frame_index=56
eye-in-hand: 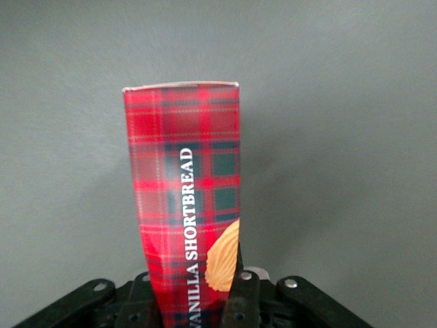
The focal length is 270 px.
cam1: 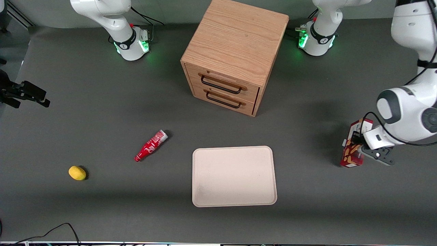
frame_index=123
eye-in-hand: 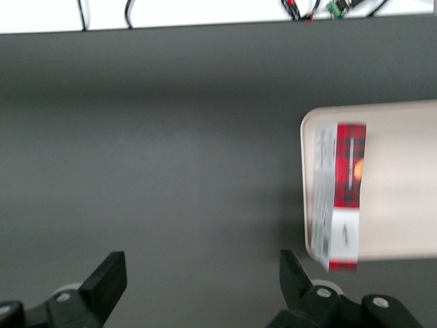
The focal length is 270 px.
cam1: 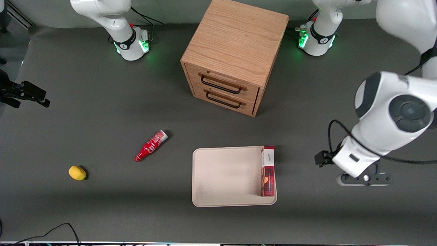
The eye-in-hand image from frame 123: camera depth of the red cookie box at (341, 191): 368 mm
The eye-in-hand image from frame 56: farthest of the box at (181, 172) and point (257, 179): Point (257, 179)
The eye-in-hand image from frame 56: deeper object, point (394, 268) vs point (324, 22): Point (394, 268)
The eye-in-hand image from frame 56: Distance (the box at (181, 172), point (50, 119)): 196 mm
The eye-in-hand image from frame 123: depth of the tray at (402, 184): 458 mm
